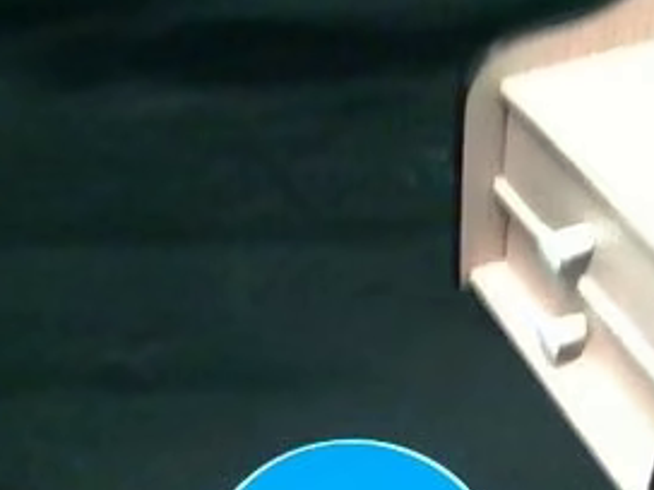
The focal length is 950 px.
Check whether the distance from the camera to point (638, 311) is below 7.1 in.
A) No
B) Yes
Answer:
A) No
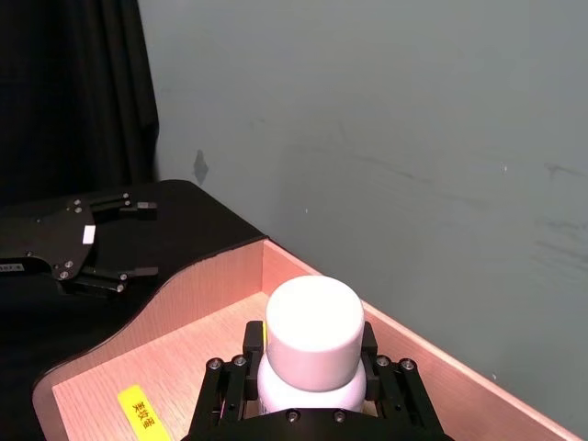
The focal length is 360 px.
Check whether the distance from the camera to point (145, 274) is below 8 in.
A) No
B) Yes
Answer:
A) No
